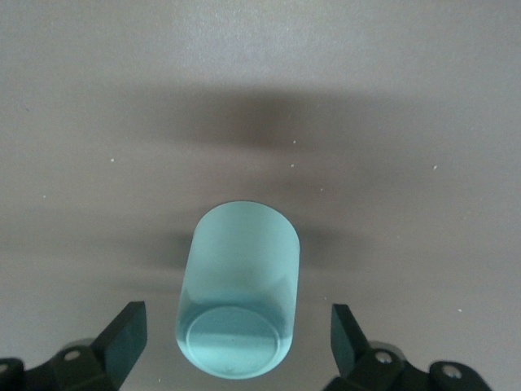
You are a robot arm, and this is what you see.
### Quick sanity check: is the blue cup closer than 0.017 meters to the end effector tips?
No

